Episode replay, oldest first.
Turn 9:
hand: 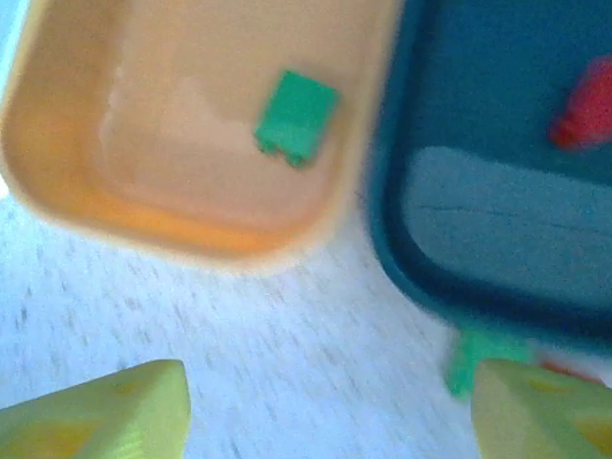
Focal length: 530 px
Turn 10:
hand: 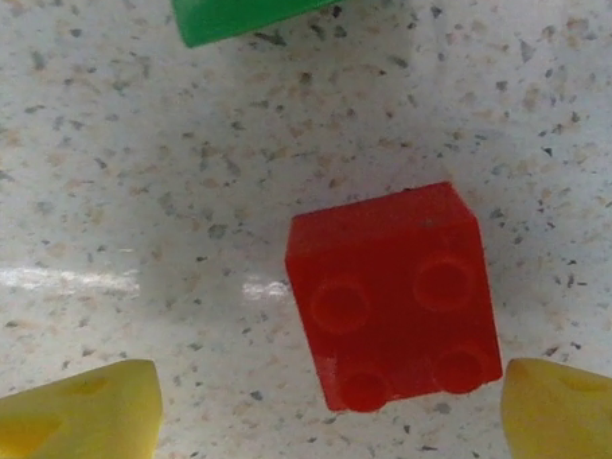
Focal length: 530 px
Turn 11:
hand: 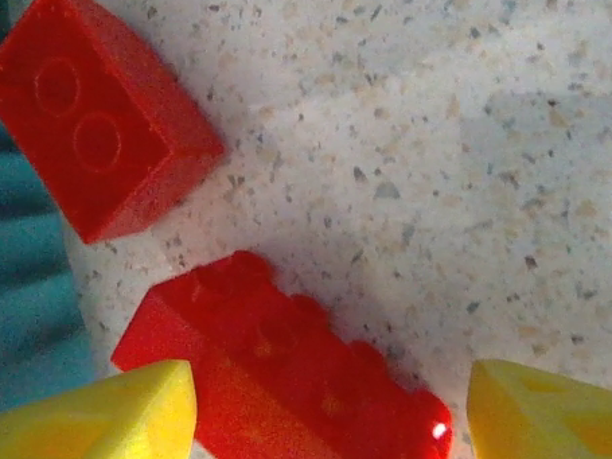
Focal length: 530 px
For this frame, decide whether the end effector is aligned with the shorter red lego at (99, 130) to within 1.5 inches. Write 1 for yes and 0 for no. 0
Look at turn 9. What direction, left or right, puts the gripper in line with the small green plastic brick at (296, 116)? I'd say left.
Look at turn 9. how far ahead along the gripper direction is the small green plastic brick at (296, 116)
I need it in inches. Estimated 7.2 inches.
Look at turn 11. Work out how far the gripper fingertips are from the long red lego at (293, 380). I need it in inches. Approximately 0.4 inches.
